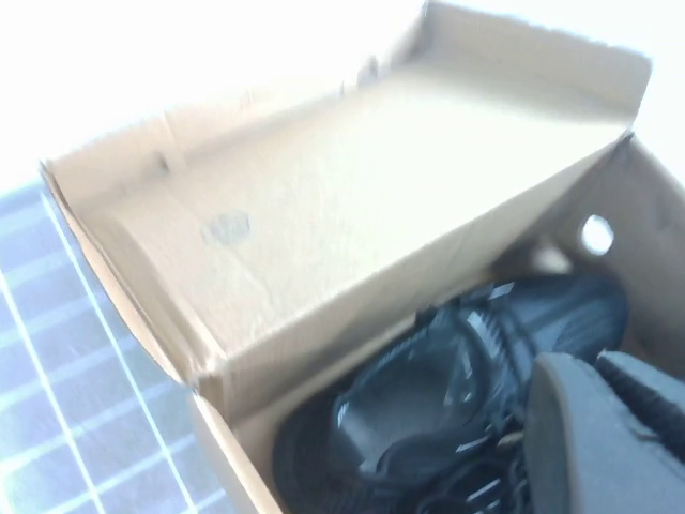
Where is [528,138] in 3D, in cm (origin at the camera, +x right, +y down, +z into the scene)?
(11.7, -8.2, 40.3)

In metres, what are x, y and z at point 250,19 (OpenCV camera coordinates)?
(-0.058, -0.166, 0.430)

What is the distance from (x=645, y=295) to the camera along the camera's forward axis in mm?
455

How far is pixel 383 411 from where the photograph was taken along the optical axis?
0.35m

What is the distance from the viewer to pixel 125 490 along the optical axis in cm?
40.4

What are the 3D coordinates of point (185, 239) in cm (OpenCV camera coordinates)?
(-8.7, -1.8, 36.8)

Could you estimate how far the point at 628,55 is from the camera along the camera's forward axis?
0.39 meters

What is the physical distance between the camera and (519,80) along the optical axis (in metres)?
0.46

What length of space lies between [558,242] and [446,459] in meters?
0.21

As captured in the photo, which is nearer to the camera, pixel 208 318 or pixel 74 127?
pixel 208 318

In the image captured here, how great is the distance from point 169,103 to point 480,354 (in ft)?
0.80

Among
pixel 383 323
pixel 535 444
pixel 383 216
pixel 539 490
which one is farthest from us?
pixel 383 323

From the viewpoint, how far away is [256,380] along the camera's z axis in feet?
1.20

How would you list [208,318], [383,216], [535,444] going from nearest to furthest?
[535,444] < [208,318] < [383,216]

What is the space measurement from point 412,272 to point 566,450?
298mm

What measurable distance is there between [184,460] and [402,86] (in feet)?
1.00

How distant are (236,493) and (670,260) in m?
0.31

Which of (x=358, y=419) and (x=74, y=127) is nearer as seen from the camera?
(x=358, y=419)

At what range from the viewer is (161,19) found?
0.39 metres

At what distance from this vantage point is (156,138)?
16.20 inches

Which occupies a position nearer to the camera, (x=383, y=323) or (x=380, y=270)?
(x=380, y=270)

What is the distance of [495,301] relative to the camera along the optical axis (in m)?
0.41

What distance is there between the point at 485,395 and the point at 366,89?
24.1cm
